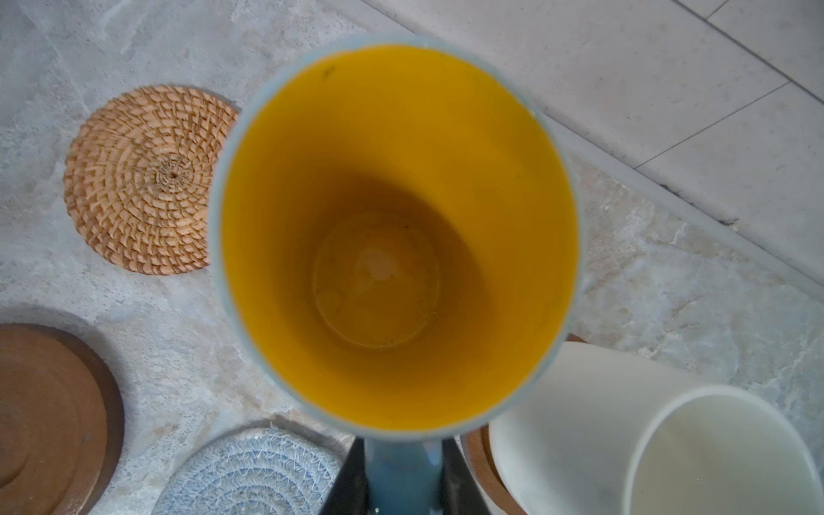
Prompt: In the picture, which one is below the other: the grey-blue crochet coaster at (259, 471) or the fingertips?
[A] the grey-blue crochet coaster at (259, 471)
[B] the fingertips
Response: [A]

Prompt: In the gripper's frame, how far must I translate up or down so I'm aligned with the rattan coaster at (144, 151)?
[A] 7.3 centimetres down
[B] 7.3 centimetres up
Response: [B]

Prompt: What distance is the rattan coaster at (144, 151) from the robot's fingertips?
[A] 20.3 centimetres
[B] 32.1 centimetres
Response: [A]

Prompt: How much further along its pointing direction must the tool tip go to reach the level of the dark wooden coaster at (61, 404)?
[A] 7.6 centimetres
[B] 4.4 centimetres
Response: [B]

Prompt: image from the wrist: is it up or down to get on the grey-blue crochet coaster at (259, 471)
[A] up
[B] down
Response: [B]

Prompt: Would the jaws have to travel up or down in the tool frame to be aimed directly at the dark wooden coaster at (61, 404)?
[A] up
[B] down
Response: [B]

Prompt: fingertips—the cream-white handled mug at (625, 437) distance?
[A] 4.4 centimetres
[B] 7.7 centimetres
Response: [B]

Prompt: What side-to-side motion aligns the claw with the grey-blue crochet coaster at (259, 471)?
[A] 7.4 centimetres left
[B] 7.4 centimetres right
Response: [A]

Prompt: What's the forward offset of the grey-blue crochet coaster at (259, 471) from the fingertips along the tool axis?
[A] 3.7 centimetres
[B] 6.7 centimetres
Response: [A]

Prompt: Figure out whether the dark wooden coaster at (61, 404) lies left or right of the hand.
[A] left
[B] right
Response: [A]

